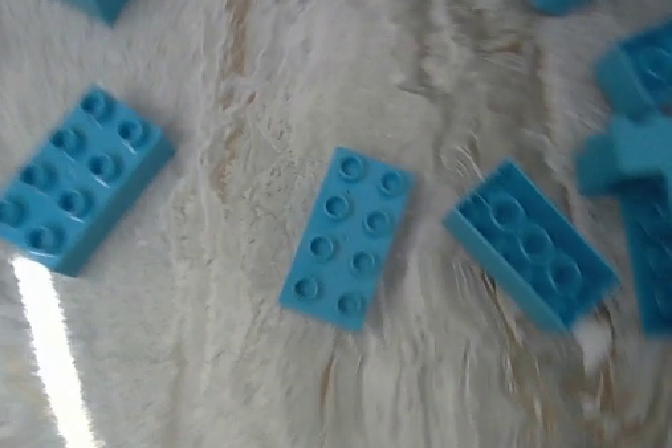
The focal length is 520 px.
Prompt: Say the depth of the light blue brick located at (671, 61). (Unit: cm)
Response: 21.4 cm

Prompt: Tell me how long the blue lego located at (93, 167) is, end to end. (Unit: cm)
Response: 6.2 cm

